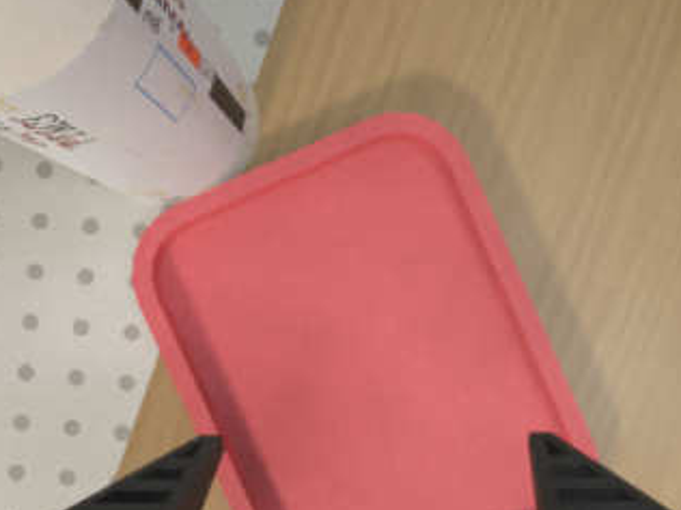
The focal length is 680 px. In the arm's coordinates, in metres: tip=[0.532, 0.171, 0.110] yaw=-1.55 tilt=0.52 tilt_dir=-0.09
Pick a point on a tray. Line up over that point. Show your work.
Tray: pixel (360, 353)
Spot straight below the gripper: (393, 393)
Error right in the picture ≈ -0.012 m
Error up in the picture ≈ 0.015 m
Picture right, in the arm's axes = (cos(yaw), sin(yaw)) = (cos(-1.55), sin(-1.55)) = (0.021, -1.000)
Picture up, in the arm's axes = (-sin(yaw), cos(yaw)) = (1.000, 0.021)
Move = error right × picture right + error up × picture up = -0.012 × (0.021, -1.000) + 0.015 × (1.000, 0.021) = (0.015, 0.012) m
New position = tip + move = (0.532, 0.171) + (0.015, 0.012) = (0.547, 0.183) m
Distance to move = √(0.015² + 0.012²) = 0.019 m
Already lined up (within 0.02 m)? 0.019 < 0.02, so yes
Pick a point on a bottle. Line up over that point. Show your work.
Bottle: pixel (67, 54)
Spot straight below the gripper: (393, 393)
Error right in the picture ≈ -0.059 m
Error up in the picture ≈ 0.077 m
Picture right, in the arm's axes = (cos(yaw), sin(yaw)) = (cos(-1.55), sin(-1.55)) = (0.021, -1.000)
Picture up, in the arm's axes = (-sin(yaw), cos(yaw)) = (1.000, 0.021)
Move = error right × picture right + error up × picture up = -0.059 × (0.021, -1.000) + 0.077 × (1.000, 0.021) = (0.076, 0.061) m
New position = tip + move = (0.532, 0.171) + (0.076, 0.061) = (0.608, 0.232) m
Distance to move = √(0.076² + 0.061²) = 0.097 m
Already lined up (within 0.02 m)? 0.097 ≥ 0.02, so no
